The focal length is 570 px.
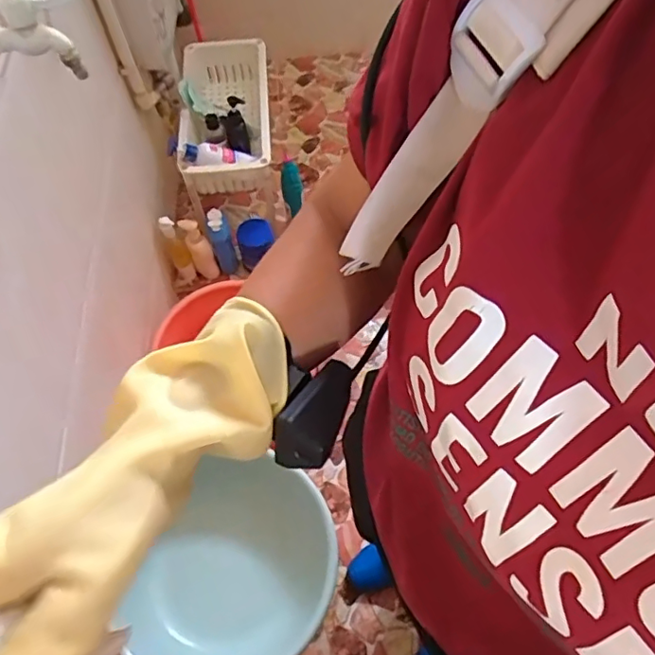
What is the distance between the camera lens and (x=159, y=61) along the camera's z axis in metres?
1.362

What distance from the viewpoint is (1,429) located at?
4.147 ft

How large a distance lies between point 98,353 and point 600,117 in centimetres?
139.5

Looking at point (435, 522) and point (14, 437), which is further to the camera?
point (14, 437)

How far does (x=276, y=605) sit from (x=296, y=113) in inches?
60.60

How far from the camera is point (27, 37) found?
1.987ft

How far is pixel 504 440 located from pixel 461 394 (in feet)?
0.084

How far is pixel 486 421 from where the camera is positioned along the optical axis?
24.0 cm

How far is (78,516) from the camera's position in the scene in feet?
0.770

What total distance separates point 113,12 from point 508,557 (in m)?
1.211

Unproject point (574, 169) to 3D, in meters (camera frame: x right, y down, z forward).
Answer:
(0.083, -0.053, 0.192)

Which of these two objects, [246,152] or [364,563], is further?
[246,152]

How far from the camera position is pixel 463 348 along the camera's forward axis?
23.5 cm

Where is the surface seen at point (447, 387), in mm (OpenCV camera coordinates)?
(52, 26, 249)

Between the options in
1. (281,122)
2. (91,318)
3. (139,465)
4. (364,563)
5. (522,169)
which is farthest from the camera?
(281,122)

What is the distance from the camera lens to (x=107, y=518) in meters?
0.241

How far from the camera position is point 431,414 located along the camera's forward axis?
10.51 inches

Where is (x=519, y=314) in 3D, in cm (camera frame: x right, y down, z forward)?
(7.5, -0.5, 22.2)

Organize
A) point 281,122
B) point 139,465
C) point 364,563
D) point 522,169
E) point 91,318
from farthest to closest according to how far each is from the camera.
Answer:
point 281,122 → point 91,318 → point 364,563 → point 139,465 → point 522,169

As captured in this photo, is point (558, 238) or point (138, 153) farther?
point (138, 153)

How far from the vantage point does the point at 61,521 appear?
232 mm

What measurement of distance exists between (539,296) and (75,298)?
4.310ft

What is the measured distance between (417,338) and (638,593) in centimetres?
12.9
